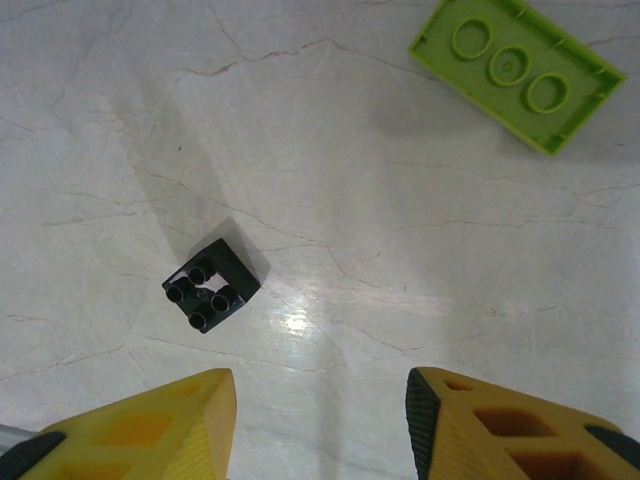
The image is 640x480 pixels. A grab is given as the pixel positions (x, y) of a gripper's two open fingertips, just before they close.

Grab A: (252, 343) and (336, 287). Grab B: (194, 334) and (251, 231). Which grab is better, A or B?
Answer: B

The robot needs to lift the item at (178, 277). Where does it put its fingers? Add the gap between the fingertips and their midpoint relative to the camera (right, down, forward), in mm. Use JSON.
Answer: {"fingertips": [[179, 323], [258, 235]], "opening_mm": 70, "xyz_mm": [-49, 20, 194]}

